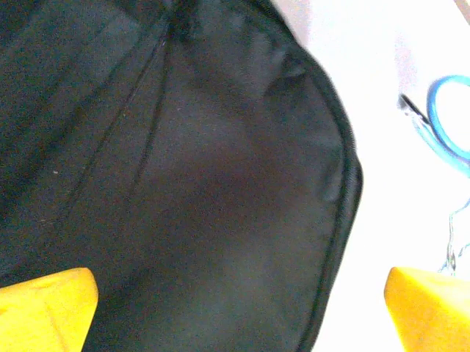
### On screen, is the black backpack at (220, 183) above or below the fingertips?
In the image, the black backpack at (220, 183) is above the fingertips.

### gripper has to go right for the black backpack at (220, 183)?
Nope

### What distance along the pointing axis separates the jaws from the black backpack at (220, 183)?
I'd say 10.1 centimeters.

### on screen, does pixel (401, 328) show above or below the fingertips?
In the picture, pixel (401, 328) is below the fingertips.

